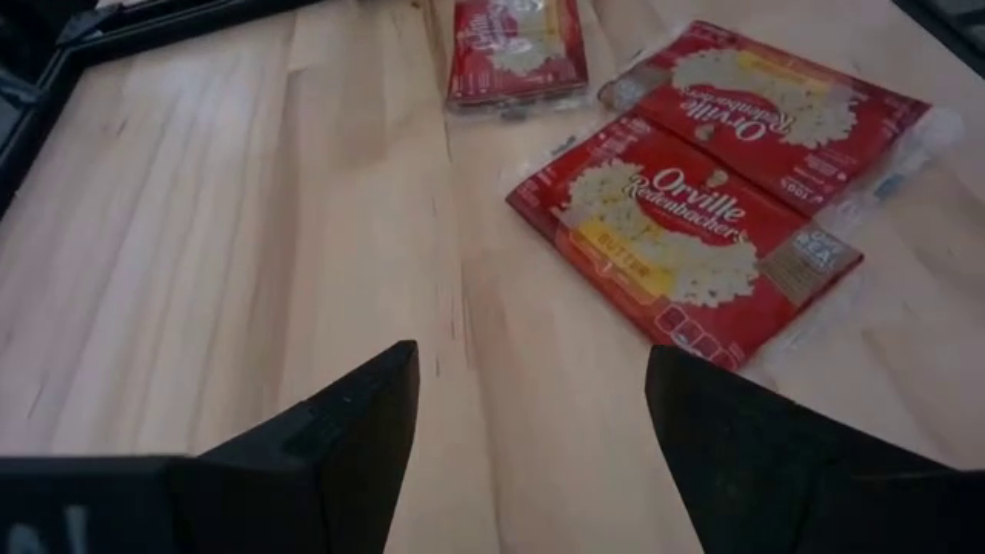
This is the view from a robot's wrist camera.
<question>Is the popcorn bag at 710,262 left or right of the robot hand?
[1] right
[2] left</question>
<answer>[1]</answer>
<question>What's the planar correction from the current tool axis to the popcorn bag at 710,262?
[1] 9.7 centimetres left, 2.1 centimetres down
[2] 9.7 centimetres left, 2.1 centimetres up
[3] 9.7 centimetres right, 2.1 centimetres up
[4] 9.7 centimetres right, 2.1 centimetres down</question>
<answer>[4]</answer>
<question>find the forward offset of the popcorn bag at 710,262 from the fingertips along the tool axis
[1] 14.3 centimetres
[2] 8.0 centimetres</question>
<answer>[1]</answer>
